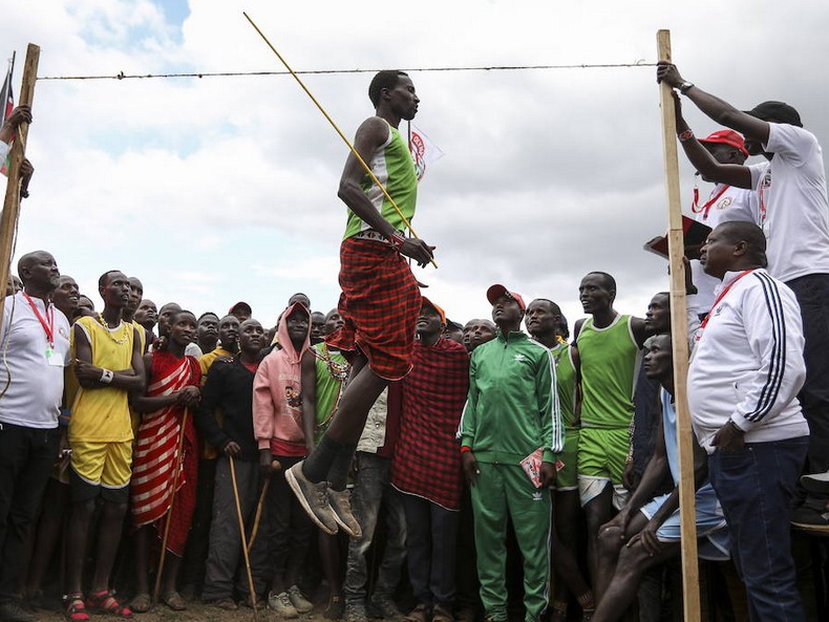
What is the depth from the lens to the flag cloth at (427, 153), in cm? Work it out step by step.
Edge pixels: (411, 127), (424, 177)
Actual span parallel to the image plane ≈ 32.9 cm
Span in pixels = sqrt((424 - 411)^2 + (177 - 127)^2) = 52 px
Focal length ≈ 860 px
Depth = focal length * actual span / span in pixels = 860 * 32.9 / 52 = 544.1 cm
